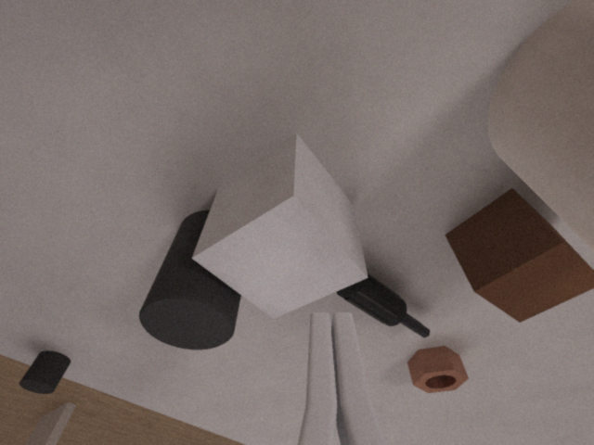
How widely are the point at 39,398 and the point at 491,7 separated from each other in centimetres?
282.8

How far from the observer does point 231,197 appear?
14.8cm

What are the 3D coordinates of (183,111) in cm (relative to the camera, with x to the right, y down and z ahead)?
(-5.2, -5.0, 14.4)

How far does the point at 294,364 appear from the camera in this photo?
0.956 ft

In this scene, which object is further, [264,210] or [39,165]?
[39,165]

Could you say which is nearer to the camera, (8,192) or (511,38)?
(511,38)

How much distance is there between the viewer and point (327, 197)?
0.141 metres

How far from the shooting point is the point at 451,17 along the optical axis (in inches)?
4.71

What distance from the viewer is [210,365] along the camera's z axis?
0.969 feet

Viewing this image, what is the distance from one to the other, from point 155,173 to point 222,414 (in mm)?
323

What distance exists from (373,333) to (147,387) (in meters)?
0.242

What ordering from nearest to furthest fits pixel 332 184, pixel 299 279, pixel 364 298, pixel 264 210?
pixel 264 210, pixel 299 279, pixel 332 184, pixel 364 298

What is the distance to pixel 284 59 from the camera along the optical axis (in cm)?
13.0

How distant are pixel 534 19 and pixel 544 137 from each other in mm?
49

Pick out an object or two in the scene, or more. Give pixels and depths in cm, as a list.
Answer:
- cylinder [189, 297]: 13.3 cm
- nut [434, 366]: 25.6 cm
- cap [45, 372]: 27.1 cm
- block [518, 259]: 14.6 cm
- screwdriver [381, 304]: 19.8 cm

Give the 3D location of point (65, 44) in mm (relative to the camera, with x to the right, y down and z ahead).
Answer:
(-93, -72, 128)

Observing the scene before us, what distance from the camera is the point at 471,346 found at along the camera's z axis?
0.266 m

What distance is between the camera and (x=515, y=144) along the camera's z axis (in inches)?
4.93
